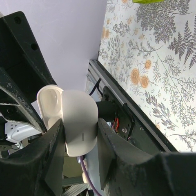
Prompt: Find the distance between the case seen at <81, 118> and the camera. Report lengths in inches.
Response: 4.8in or so.

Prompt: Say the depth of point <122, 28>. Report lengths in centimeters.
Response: Roughly 48.9cm from the viewpoint.

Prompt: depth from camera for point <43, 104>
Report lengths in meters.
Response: The depth is 0.136m.

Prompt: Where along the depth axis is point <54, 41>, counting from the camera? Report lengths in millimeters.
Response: Estimated at 677mm.

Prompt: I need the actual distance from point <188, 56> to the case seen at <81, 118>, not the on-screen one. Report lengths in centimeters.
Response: roughly 24.6cm

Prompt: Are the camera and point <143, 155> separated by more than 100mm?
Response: no

